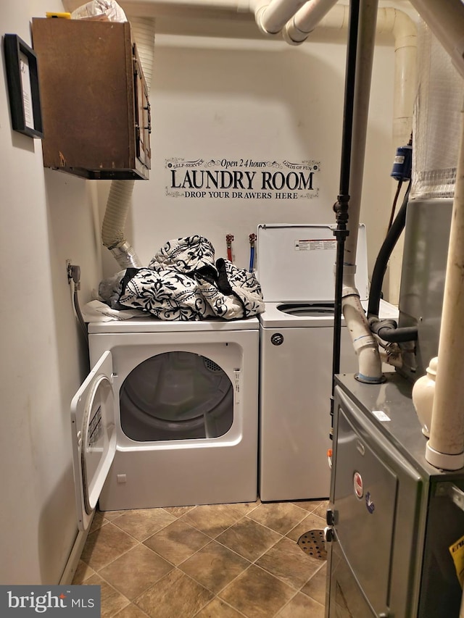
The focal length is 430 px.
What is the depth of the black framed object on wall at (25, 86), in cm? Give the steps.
Edges: (17, 35), (26, 136)
Actual span ≈ 28.9 cm
Span in the image = √((26 − 17)² + (136 − 35)²) = 101 px
Depth = focal length × actual span ÷ span in the image = 430 × 28.9 ÷ 101 = 123.0 cm
